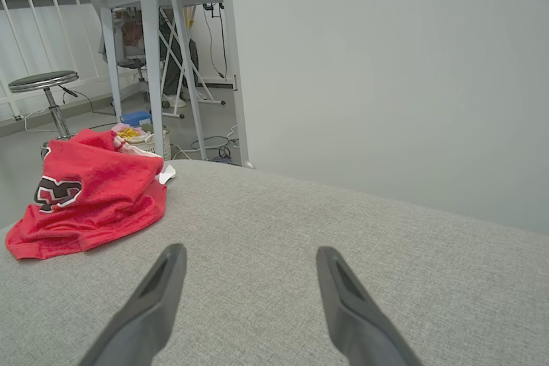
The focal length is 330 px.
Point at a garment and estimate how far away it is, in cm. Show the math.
Pixel: (100, 194)
Opposite edges: (71, 138), (93, 247)
Span in pixels = sqrt((93 - 71)^2 + (247 - 138)^2) = 111 px
True span: about 12.9 cm
Depth = focal length * true span / span in pixels = 330 * 12.9 / 111 = 38.4 cm
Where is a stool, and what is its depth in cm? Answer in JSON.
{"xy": [44, 81], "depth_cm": 151.9}
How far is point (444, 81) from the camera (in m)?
0.491
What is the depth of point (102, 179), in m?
0.364
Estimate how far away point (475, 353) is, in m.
0.202
